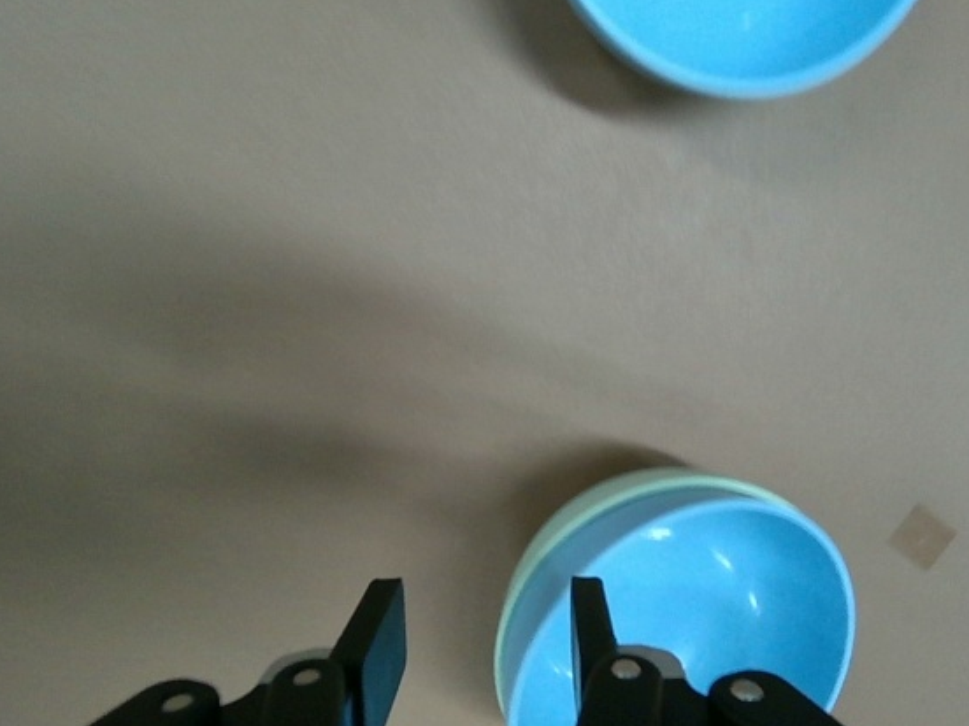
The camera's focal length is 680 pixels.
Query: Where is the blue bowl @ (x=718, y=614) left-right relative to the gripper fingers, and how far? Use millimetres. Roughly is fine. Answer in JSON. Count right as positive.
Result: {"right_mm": 89}
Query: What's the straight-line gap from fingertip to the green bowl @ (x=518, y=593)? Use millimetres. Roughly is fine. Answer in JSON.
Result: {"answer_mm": 78}
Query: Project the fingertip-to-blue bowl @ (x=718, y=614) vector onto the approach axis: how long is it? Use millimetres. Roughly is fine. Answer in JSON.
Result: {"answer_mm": 115}
